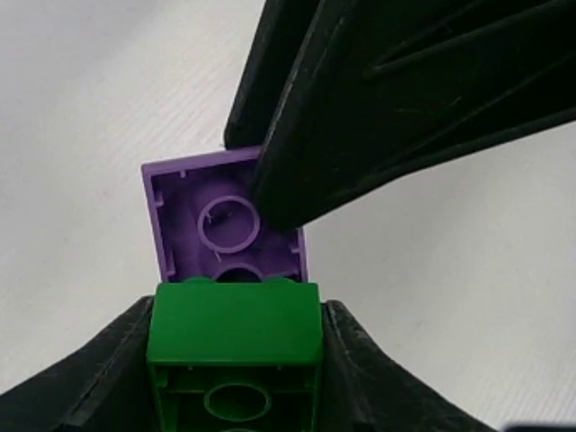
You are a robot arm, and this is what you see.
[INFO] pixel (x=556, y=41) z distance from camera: 12.1 cm.
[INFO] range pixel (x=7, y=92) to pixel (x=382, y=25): 25.2 cm.
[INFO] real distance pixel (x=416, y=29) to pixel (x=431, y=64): 0.8 cm.
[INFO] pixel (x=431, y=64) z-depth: 11.6 cm.
